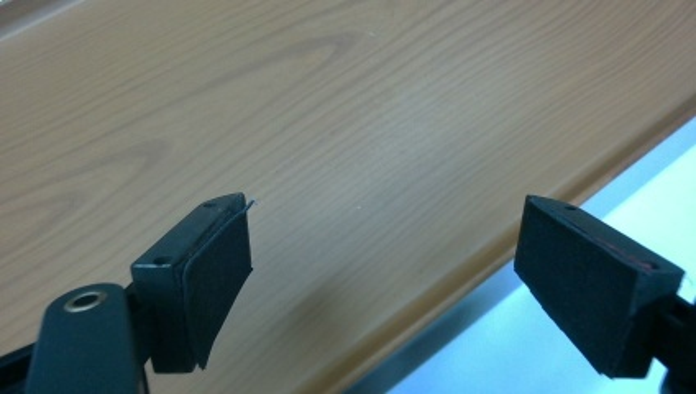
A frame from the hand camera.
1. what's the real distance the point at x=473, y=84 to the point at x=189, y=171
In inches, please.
5.1 inches or so.
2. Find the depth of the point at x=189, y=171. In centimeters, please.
It's 15.2 centimeters away.
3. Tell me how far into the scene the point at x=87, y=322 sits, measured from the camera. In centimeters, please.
Maybe 5.6 centimeters.
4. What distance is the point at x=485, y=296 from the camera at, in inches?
It's about 4.6 inches away.
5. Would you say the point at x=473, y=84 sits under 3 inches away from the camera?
No
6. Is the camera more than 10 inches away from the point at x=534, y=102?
No
